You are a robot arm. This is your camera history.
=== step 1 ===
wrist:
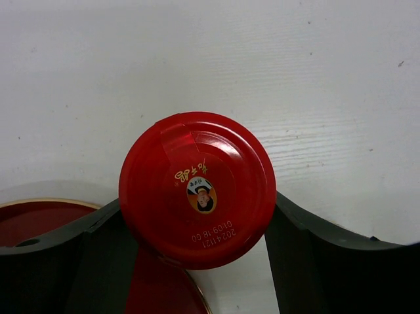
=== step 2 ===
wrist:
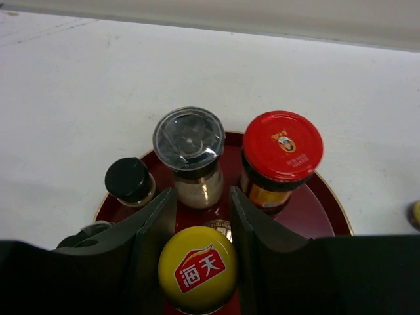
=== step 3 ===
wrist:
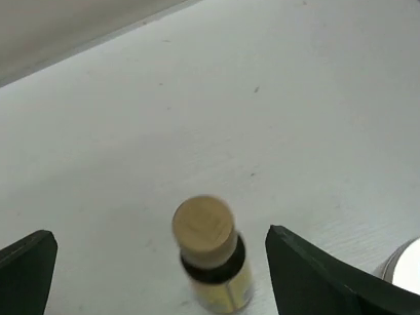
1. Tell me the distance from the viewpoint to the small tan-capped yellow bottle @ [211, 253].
About 18.2 cm.
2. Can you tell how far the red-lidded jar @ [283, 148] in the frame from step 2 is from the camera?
About 20.9 cm.
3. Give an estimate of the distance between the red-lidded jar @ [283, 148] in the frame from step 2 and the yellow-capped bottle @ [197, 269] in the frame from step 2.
About 14.0 cm.
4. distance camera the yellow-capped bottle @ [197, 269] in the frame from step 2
About 9.3 cm.
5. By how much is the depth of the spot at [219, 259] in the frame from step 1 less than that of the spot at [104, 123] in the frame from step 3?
29.5 cm.
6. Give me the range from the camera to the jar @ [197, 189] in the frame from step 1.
About 10.7 cm.
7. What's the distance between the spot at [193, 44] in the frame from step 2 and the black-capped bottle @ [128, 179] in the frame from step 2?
About 32.7 cm.
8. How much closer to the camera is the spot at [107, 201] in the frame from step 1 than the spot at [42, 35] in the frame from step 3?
21.1 cm.
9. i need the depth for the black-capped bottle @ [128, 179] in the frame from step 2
About 23.3 cm.
